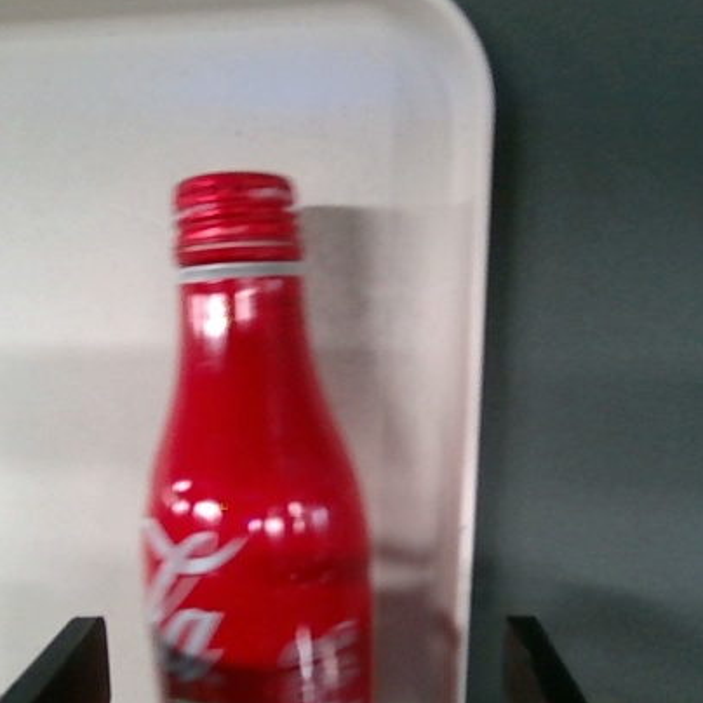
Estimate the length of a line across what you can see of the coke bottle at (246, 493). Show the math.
Real size ≈ 4.7 cm
Edge pixels: (150, 494), (358, 492)
Size in the image = √((358 − 150)² + (494 − 492)²) = 208 px
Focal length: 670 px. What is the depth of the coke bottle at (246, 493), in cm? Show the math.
Depth = focal length × real size / size in the image = 670 × 4.7 / 208 = 15.1 cm
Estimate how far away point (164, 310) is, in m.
0.189
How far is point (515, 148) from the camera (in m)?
0.170
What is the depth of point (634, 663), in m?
0.176
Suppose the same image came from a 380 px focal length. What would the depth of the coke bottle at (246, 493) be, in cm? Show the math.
Depth = focal length × real size / size in the image = 380 × 4.7 / 208 = 8.6 cm
